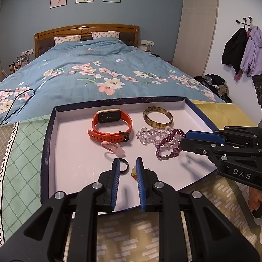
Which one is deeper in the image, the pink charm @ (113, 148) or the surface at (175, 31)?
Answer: The surface at (175, 31).
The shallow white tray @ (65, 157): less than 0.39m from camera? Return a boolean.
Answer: True
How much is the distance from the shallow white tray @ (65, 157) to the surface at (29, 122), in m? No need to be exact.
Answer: 0.13m.
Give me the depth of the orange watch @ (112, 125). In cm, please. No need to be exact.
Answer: 22cm.
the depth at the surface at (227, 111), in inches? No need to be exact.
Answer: 13in.
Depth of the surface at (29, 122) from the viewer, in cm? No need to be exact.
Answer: 19cm.
